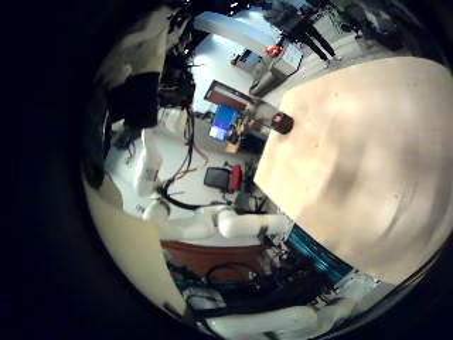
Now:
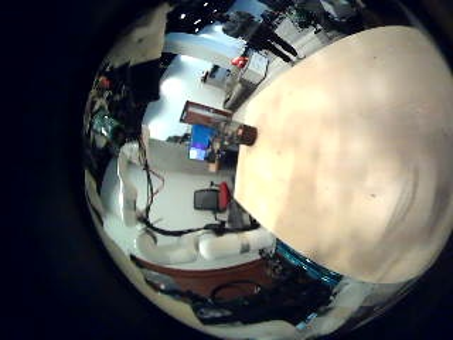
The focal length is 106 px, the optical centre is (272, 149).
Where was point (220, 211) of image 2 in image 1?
[228, 191]
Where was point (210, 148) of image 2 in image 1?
[232, 129]
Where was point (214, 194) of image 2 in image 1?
[226, 174]
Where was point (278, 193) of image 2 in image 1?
[307, 183]
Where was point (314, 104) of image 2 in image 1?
[358, 111]
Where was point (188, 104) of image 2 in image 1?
[215, 83]
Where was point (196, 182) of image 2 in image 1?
[210, 159]
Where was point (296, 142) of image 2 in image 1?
[335, 140]
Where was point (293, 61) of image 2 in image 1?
[329, 60]
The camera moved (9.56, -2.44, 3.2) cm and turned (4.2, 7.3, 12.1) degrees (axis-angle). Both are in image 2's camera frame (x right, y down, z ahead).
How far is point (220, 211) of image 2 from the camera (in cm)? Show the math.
In image 1: (228, 191)
Lens distortion: too large to triangulate
Estimated depth ≈ 187.6 cm
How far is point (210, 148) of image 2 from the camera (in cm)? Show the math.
In image 1: (232, 129)
Lens distortion: too large to triangulate
Estimated depth ≈ 181.0 cm
